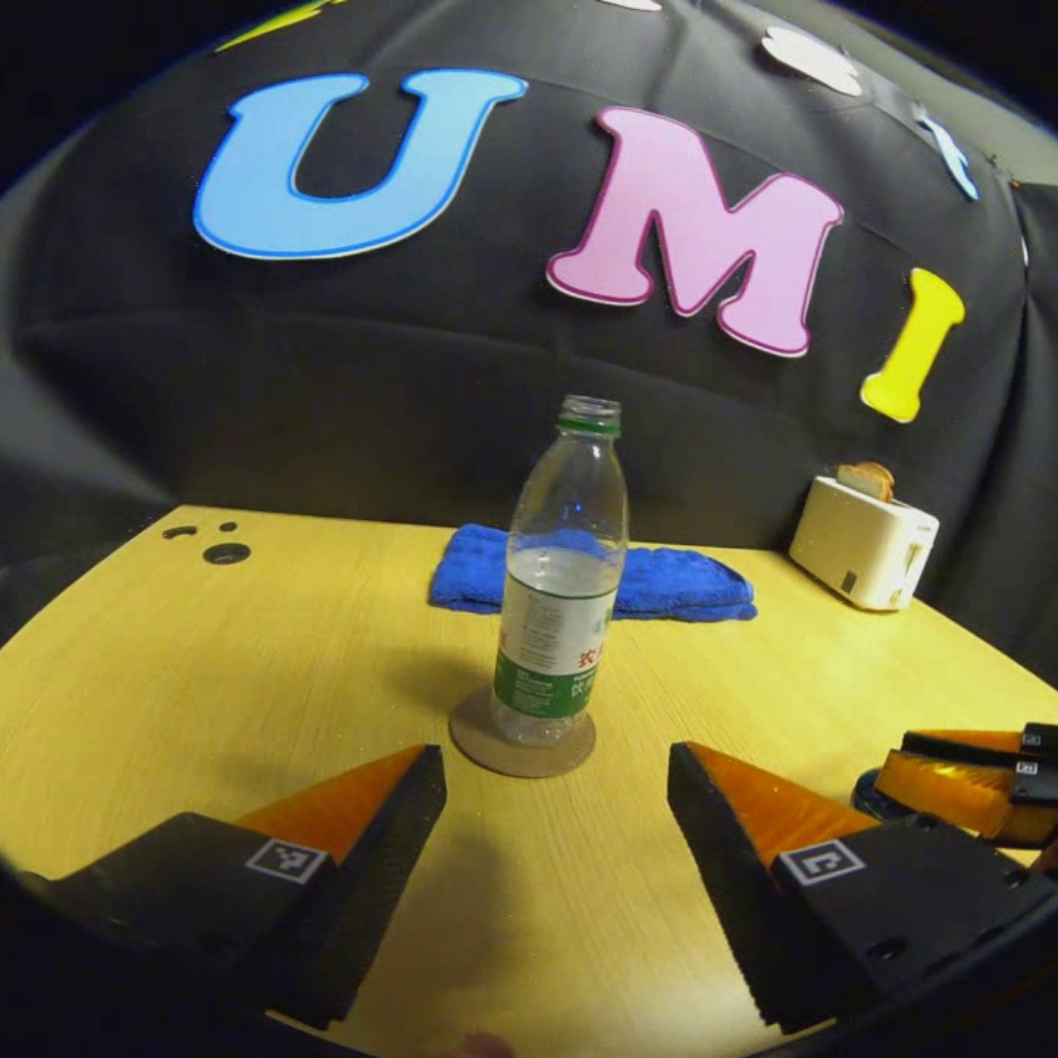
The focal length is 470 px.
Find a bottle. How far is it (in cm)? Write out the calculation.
Location: (569, 512)
Edge pixels: (506, 560), (617, 583)
Size in the image = √((617 - 506)² + (583 - 560)²) = 113 px
Real size ≈ 4.9 cm
Distance from the camera = focal length · real size / size in the image = 470 · 4.9 / 113 = 20.4 cm
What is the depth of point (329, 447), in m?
0.539
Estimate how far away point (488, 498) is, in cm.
60.2
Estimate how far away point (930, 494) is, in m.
0.662
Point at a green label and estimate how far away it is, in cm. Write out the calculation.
Location: (542, 695)
Edge pixels: (494, 681), (589, 694)
Size in the image = √((589 - 494)² + (694 - 681)²) = 96 px
Real size ≈ 4.8 cm
Distance from the camera = focal length · real size / size in the image = 470 · 4.8 / 96 = 23.5 cm
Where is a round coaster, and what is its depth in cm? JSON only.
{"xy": [529, 761], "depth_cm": 23.5}
